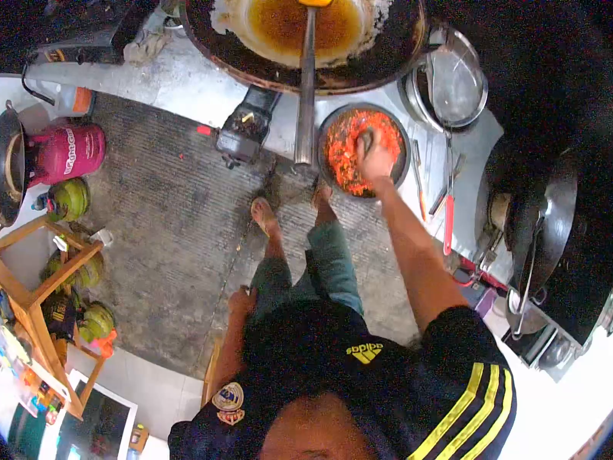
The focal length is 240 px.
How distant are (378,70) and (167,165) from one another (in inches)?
42.97

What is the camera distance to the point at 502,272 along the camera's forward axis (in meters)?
0.84

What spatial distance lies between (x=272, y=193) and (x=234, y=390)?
103.3 centimetres

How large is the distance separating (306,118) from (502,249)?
1019mm

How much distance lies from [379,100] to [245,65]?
0.38m

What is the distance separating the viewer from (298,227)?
1.25 meters

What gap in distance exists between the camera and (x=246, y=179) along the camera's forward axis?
1.11 meters

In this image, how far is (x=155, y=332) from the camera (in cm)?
127.2

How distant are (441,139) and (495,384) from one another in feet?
2.32

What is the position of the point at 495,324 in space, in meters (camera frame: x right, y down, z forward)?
(1.485, 0.731, 1.279)

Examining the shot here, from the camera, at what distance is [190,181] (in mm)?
1076

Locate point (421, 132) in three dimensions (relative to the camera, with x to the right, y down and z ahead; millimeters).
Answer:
(348, -295, 608)

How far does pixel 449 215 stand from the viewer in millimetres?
523

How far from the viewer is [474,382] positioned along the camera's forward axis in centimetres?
12.5

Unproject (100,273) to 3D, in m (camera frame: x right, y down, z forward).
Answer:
(-1.274, 0.267, 1.025)

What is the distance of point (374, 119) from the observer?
0.54 metres

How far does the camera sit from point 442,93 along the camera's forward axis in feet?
1.58
